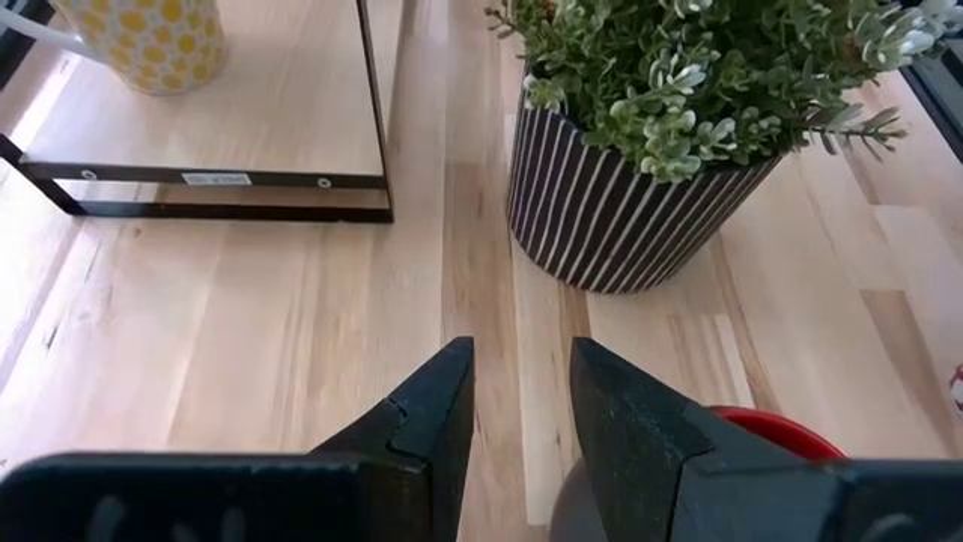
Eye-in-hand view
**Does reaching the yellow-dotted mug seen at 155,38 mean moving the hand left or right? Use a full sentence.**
The yellow-dotted mug seen at 155,38 is positioned to the gripper's left.

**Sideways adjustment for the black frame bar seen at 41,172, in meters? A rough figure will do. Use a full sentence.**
The side-to-side move that centers the gripper on the black frame bar seen at 41,172 is 0.26 m to the left.

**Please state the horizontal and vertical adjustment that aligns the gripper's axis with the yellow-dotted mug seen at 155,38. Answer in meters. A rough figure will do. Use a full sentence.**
The sideways and vertical offset from the gripper's axis to the yellow-dotted mug seen at 155,38 is 0.19 m to the left and 0.09 m up.

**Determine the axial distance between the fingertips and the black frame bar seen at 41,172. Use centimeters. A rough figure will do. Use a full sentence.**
Moving straight along its axis, the tool tip reaches the level of the black frame bar seen at 41,172 after 18 cm.

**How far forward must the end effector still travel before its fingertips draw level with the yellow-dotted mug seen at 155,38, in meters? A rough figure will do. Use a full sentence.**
The remaining forward travel before the fingers are even with the yellow-dotted mug seen at 155,38 is 0.20 m.

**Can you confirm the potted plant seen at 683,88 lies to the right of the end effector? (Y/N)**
Y

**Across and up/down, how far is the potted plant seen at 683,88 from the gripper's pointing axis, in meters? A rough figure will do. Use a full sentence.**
To center the potted plant seen at 683,88 on the tool axis, the gripper moves 0.05 m to the right and 0.06 m up.

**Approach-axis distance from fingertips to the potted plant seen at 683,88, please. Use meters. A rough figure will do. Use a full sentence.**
Counting only the direction the gripper points, the potted plant seen at 683,88 is ahead of the jaw tips by 0.07 m.

